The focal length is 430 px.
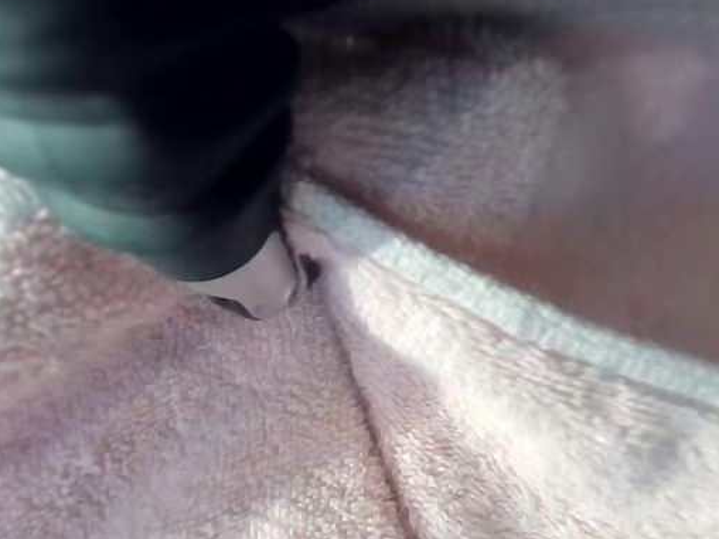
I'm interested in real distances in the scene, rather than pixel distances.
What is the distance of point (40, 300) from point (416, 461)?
9.2cm

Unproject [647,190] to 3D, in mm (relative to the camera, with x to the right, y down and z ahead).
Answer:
(77, -21, 122)

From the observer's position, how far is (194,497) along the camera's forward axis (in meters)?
0.099

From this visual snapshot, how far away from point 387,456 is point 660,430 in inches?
2.44

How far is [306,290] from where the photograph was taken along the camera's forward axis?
102 millimetres

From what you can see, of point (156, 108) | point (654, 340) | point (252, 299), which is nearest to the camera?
point (156, 108)

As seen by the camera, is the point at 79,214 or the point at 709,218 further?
the point at 709,218

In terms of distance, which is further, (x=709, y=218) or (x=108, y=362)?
(x=709, y=218)

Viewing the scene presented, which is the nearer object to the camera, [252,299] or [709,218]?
[252,299]

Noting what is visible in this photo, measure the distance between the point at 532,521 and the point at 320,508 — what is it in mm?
49

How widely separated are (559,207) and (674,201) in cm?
3.4

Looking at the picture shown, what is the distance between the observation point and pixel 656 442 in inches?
4.05

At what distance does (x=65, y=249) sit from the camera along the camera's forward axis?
0.088 m

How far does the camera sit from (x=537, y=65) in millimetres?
108

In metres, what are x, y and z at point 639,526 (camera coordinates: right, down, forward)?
(0.063, 0.059, 0.103)

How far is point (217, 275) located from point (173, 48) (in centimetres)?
4.0

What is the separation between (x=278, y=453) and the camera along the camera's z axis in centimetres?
10.3

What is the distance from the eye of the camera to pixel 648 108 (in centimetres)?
12.1

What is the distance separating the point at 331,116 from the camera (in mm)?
90

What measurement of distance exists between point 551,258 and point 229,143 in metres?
0.088

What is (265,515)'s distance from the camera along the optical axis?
0.102 m

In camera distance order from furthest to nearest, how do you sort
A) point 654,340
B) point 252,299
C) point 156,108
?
point 654,340 → point 252,299 → point 156,108

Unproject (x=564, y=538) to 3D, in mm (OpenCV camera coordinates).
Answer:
(46, 61, 102)
